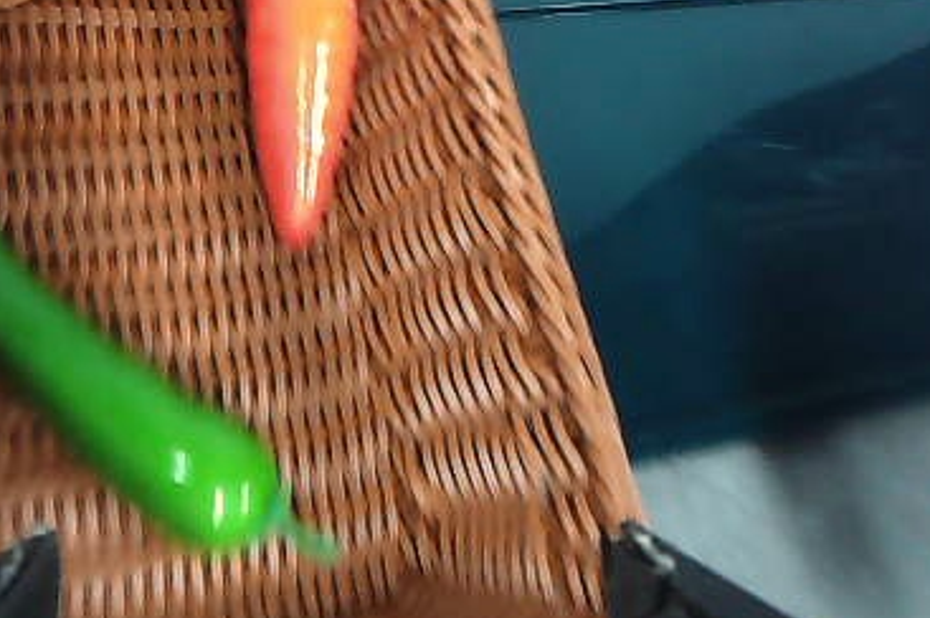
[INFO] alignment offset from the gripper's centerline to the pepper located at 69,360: 6.3 cm to the left and 3.0 cm down
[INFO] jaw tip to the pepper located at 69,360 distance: 15.6 cm
